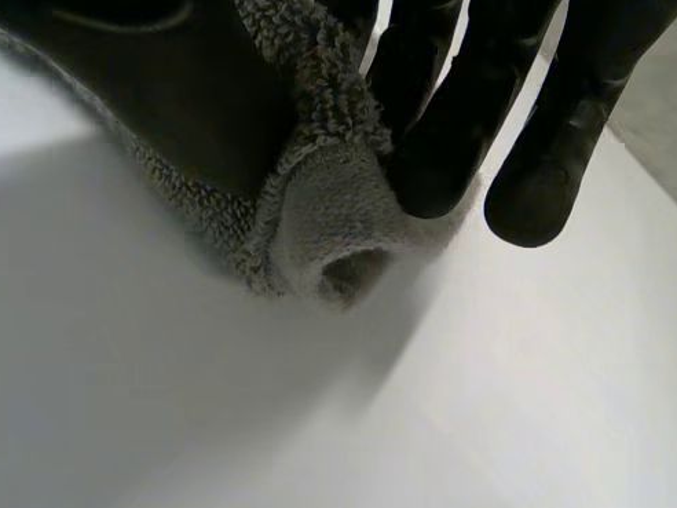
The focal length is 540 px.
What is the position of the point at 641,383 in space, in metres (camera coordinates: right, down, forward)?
(0.148, 0.063, 0.259)

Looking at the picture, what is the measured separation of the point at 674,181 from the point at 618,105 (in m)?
0.10

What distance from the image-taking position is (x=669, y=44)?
1.740ft

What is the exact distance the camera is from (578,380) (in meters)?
0.22

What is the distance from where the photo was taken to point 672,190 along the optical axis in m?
0.58

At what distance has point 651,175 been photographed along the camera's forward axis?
0.59 metres

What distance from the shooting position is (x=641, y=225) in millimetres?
429

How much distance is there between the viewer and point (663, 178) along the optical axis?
0.58 meters

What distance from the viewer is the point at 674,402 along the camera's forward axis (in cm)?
27.6

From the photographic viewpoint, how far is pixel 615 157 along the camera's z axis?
51.9 centimetres

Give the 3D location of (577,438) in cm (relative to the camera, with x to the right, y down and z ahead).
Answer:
(8.7, 6.7, 19.4)
